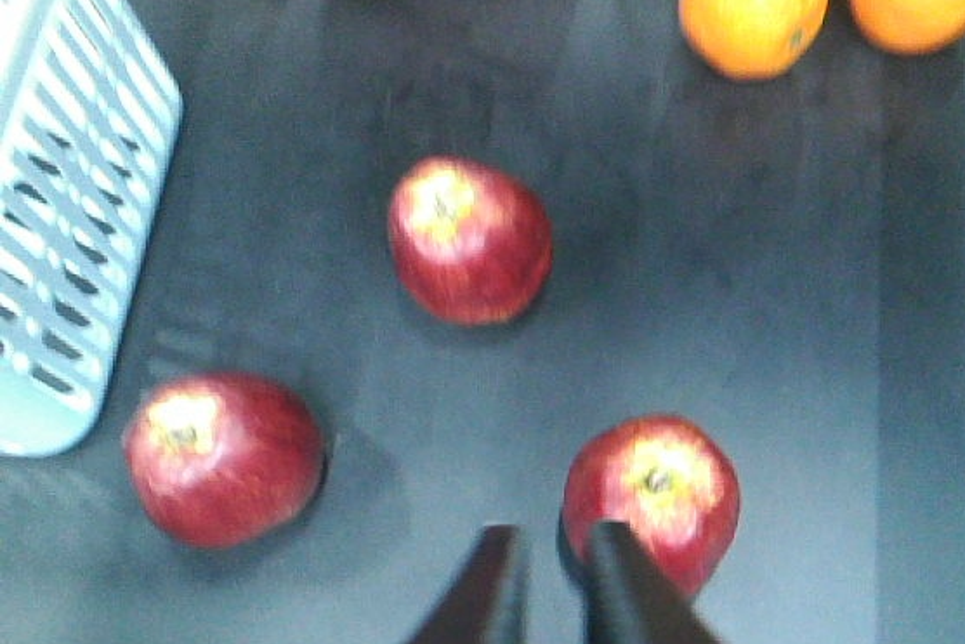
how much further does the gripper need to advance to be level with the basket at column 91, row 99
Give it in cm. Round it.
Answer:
About 31 cm
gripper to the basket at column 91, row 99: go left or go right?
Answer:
Left
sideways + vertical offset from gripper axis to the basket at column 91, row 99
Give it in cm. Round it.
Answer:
21 cm to the left, then 5 cm up
